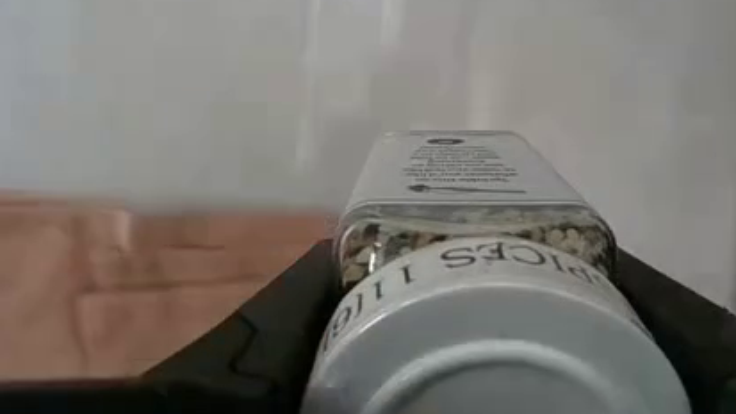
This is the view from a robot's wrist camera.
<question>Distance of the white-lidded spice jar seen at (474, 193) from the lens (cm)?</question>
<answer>~8.9 cm</answer>
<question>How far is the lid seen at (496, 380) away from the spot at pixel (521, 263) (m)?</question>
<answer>~0.013 m</answer>
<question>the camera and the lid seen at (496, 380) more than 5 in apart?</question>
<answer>no</answer>
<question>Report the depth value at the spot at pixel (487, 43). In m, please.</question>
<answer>~0.273 m</answer>
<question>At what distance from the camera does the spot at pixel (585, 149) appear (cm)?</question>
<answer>~28.1 cm</answer>
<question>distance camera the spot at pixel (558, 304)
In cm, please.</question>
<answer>~6.2 cm</answer>
